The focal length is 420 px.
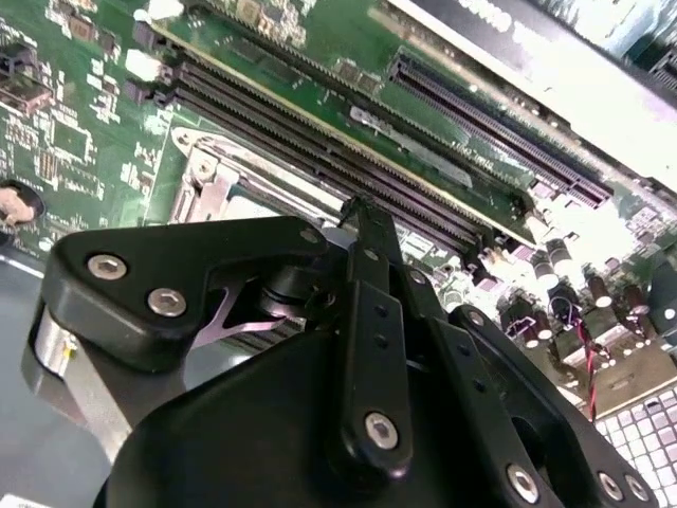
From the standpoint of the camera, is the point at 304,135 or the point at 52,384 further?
the point at 304,135

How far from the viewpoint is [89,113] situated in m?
0.172

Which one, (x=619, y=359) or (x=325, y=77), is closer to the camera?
(x=325, y=77)

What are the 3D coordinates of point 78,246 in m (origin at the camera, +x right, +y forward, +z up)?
(-0.047, 0.075, 0.001)

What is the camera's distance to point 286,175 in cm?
17.3

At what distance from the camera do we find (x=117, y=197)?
196 millimetres

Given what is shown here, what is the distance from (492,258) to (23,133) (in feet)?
0.683

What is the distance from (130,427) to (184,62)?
0.416ft

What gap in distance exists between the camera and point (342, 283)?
0.109 meters

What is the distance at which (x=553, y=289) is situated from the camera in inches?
7.39

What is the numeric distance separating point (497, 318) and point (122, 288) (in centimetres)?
17.8

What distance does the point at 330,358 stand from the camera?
8.4 centimetres

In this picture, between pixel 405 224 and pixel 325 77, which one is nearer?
pixel 325 77

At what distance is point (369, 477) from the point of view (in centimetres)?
6.0

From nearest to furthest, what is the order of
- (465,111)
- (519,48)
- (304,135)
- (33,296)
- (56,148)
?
(519,48) → (465,111) → (304,135) → (56,148) → (33,296)

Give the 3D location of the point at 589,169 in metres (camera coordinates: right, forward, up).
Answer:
(0.092, 0.152, 0.029)

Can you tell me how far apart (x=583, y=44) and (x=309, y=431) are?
79mm

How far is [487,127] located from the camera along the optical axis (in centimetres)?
14.0

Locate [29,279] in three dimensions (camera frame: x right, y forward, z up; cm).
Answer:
(-16.8, 22.6, -1.6)

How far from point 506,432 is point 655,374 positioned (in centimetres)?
13.7

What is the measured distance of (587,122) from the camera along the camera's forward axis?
76 millimetres

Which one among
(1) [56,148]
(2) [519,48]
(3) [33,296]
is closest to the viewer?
(2) [519,48]

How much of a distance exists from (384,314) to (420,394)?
0.018m
